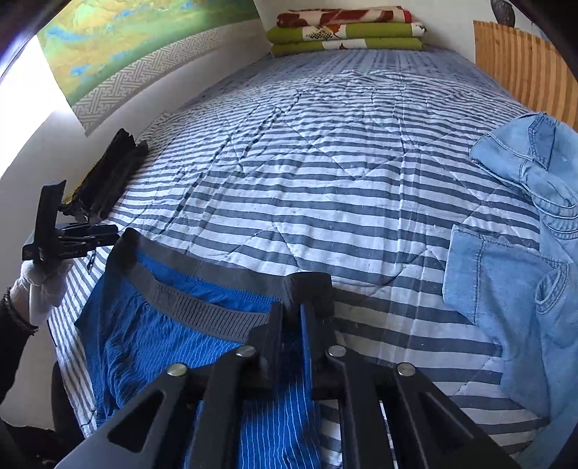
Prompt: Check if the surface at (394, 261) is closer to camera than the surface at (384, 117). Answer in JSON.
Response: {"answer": true}

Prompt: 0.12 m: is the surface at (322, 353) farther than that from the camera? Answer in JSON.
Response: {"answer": false}

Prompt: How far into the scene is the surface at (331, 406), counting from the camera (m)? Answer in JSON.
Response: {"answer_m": 0.115}

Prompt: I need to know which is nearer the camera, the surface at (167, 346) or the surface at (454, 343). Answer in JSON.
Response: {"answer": "surface at (454, 343)"}

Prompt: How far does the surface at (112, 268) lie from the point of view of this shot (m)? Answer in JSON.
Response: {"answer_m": 0.231}

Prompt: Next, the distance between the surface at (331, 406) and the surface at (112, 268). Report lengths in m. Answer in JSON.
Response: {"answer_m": 0.301}

